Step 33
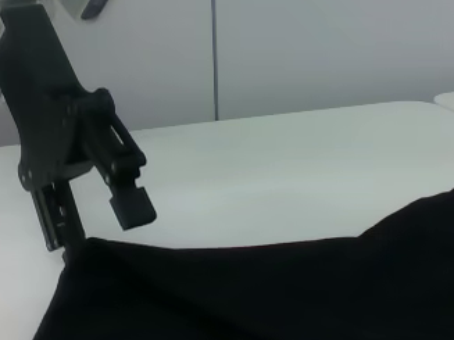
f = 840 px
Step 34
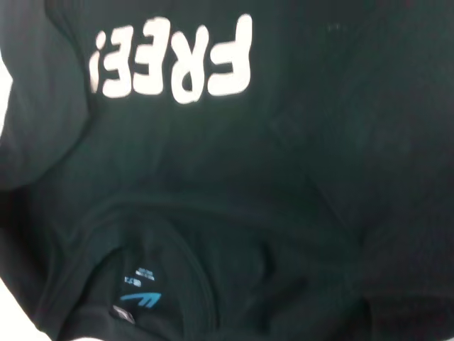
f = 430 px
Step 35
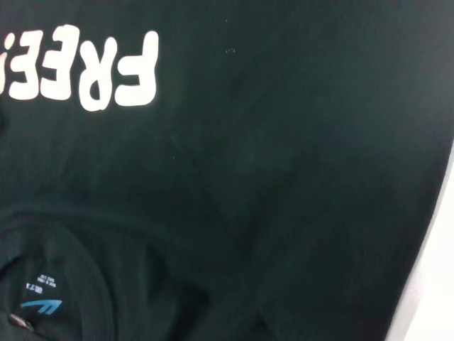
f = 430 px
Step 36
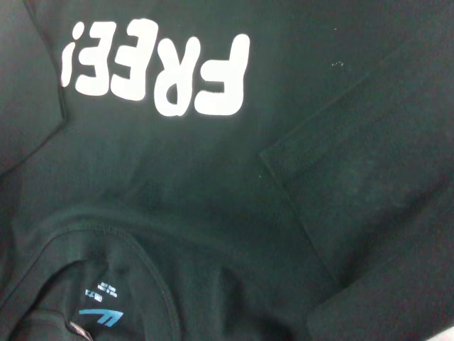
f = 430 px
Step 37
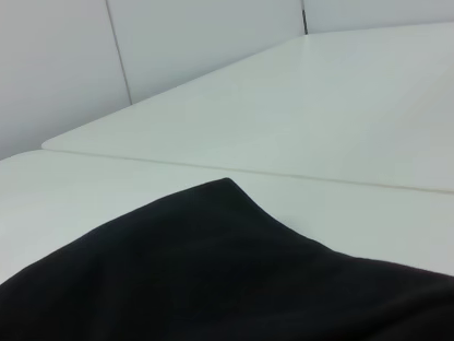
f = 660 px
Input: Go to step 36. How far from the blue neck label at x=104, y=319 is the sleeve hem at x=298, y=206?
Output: 161 millimetres
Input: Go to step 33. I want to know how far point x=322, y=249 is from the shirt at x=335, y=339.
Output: 91 millimetres
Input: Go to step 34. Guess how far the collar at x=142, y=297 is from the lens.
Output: 308 millimetres
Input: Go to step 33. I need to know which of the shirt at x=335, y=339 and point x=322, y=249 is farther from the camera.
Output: point x=322, y=249
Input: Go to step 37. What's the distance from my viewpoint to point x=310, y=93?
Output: 787 millimetres
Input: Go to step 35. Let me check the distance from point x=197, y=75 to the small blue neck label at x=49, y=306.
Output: 192 millimetres
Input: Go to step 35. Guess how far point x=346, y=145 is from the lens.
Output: 207 millimetres
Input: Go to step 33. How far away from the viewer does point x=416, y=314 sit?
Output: 421 millimetres
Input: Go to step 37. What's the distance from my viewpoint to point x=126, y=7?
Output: 916 millimetres
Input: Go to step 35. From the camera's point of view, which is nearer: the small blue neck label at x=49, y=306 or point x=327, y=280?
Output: point x=327, y=280
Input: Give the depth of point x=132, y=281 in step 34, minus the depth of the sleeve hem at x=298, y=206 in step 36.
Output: 95 millimetres
